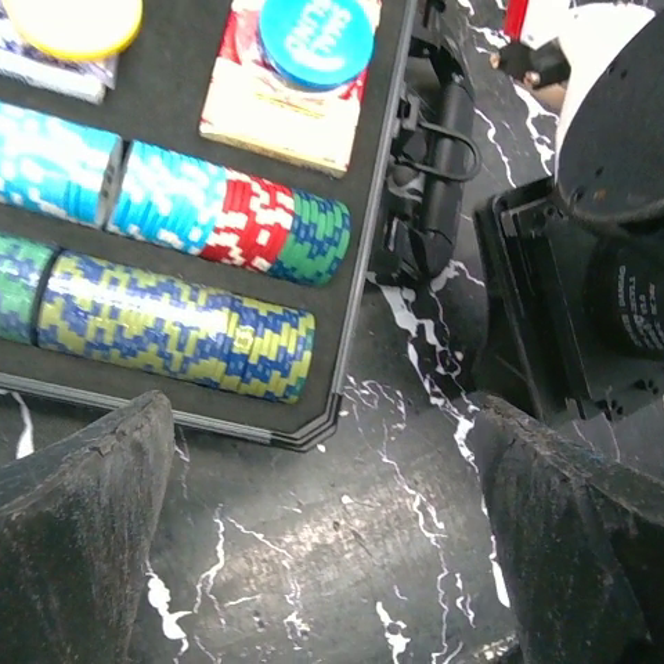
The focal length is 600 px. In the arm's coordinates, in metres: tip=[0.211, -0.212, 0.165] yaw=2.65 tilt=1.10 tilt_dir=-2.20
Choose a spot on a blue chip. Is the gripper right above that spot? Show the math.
Blue chip: pixel (314, 31)
Spot straight below the gripper: (261, 429)
Offset right in the picture ~ 0.013 m
Offset up in the picture ~ 0.164 m
Picture right, in the arm's axes = (cos(yaw), sin(yaw)) = (cos(2.65), sin(2.65)) = (-0.882, 0.472)
Picture up, in the arm's axes = (-sin(yaw), cos(yaw)) = (-0.472, -0.882)
Move = offset right * picture right + offset up * picture up = 0.013 * (-0.882, 0.472) + 0.164 * (-0.472, -0.882) = (-0.089, -0.139) m
New position = tip + move = (0.211, -0.212) + (-0.089, -0.139) = (0.122, -0.351) m
Distance to move = sqrt((-0.089)**2 + (-0.139)**2) = 0.165 m
Lined up (within 0.02 m)? 0.165 >= 0.02, so no
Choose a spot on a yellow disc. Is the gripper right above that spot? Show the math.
Yellow disc: pixel (83, 31)
Spot straight below the gripper: (261, 429)
Offset right in the picture ~ -0.077 m
Offset up in the picture ~ 0.147 m
Picture right, in the arm's axes = (cos(yaw), sin(yaw)) = (cos(2.65), sin(2.65)) = (-0.882, 0.472)
Picture up, in the arm's axes = (-sin(yaw), cos(yaw)) = (-0.472, -0.882)
Move = offset right * picture right + offset up * picture up = -0.077 * (-0.882, 0.472) + 0.147 * (-0.472, -0.882) = (-0.001, -0.166) m
New position = tip + move = (0.211, -0.212) + (-0.001, -0.166) = (0.210, -0.378) m
Distance to move = sqrt((-0.001)**2 + (-0.166)**2) = 0.166 m
Lined up (within 0.02 m)? 0.166 >= 0.02, so no
